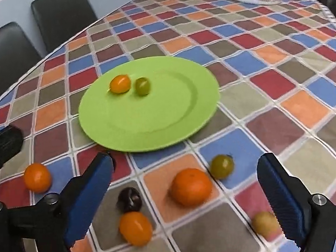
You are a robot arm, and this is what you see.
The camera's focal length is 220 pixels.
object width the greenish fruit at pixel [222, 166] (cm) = 3
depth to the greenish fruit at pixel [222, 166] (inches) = 9
